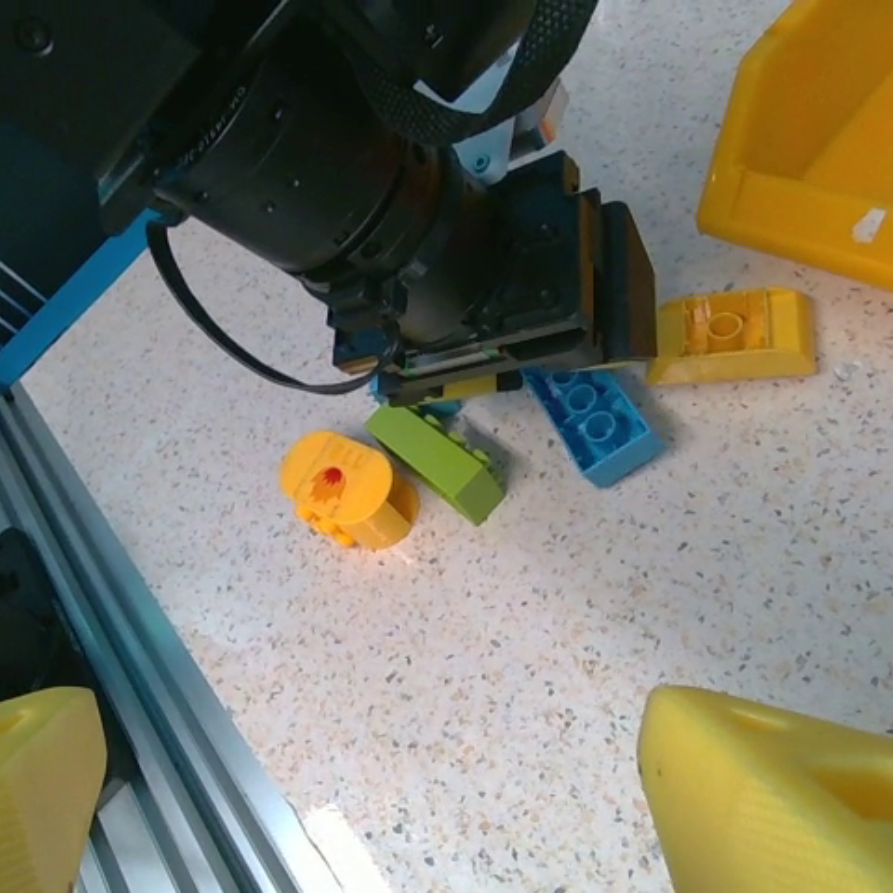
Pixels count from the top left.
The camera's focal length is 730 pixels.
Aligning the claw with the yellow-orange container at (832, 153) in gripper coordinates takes 21.0 centimeters to the right and 5.0 centimeters up.
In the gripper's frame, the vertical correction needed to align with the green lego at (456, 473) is 7.0 centimeters down.
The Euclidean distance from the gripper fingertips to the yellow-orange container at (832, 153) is 35.5 centimeters.
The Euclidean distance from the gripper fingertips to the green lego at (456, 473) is 21.6 centimeters.
